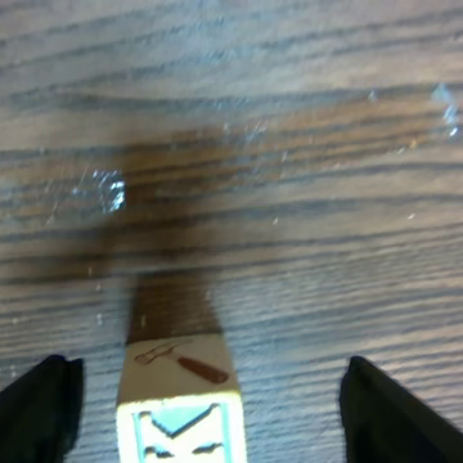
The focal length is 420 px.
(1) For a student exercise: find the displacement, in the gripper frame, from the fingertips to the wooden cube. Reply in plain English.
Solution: Getting the fingertips onto the wooden cube requires moving 0.3 centimetres left, 0.8 centimetres down and 0.4 centimetres back.
